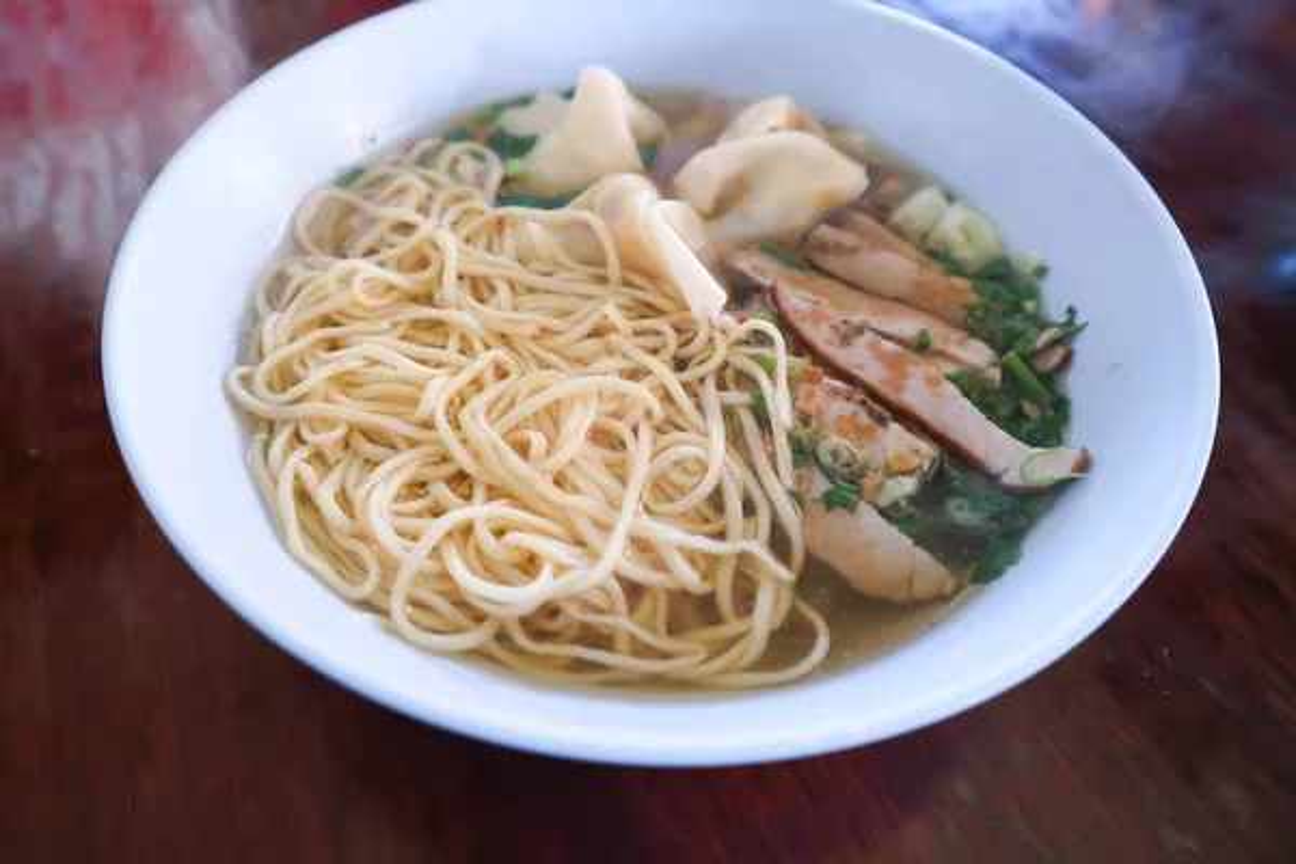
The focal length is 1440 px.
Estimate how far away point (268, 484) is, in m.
0.245
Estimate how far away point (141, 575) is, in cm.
23.5
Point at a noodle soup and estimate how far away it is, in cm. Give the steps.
Position in the image: (655, 392)
Edge pixels: (234, 372), (1063, 411)
Span in the image = √((1063 − 234)² + (411 − 372)²) = 830 px
True span ≈ 15.3 cm
Distance from the camera = focal length × true span ÷ span in the image = 1440 × 15.3 ÷ 830 = 26.5 cm
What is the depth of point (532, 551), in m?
0.244
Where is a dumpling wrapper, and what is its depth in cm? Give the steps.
Position in the image: (767, 184)
Edge pixels: (681, 195), (867, 173)
Span in the image = √((867 − 681)² + (195 − 173)²) = 187 px
True span ≈ 3.8 cm
Distance from the camera = focal length × true span ÷ span in the image = 1440 × 3.8 ÷ 187 = 29.3 cm
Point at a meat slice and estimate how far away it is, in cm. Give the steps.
Position in the image: (923, 394)
Edge pixels: (772, 297), (1057, 482)
Span in the image = √((1057 − 772)² + (482 − 297)²) = 340 px
True span ≈ 6.3 cm
Distance from the camera = focal length × true span ÷ span in the image = 1440 × 6.3 ÷ 340 = 26.7 cm
